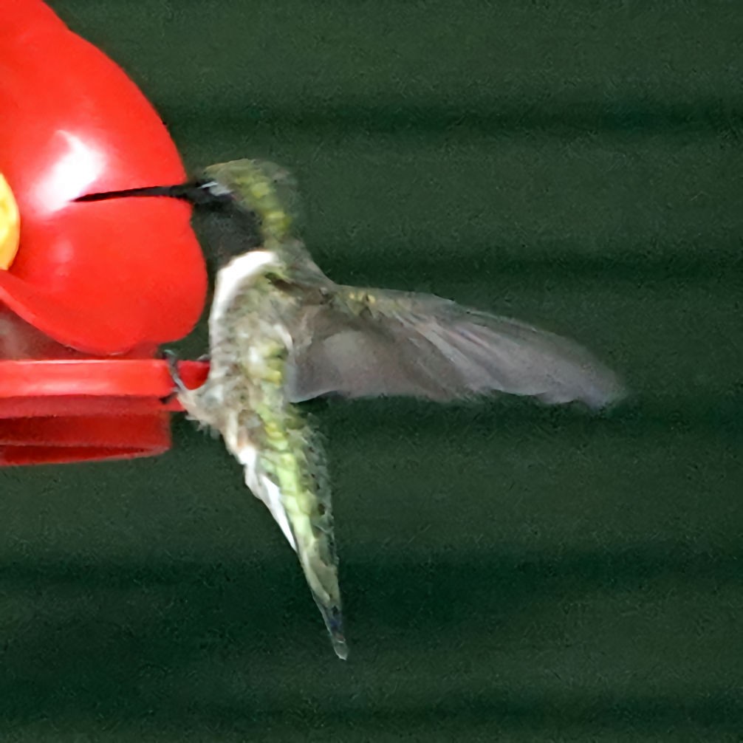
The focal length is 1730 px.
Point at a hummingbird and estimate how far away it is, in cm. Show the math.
Location: (337, 356)
Opposite edges: (77, 200), (597, 408)
Apparent size = √((597 − 77)² + (408 − 200)²) = 560 px
Physical size ≈ 7.1 cm
Distance = focal length × physical size / apparent size = 1730 × 7.1 / 560 = 21.9 cm
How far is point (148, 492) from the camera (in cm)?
28.4
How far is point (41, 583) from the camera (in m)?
0.283
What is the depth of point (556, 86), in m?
0.286
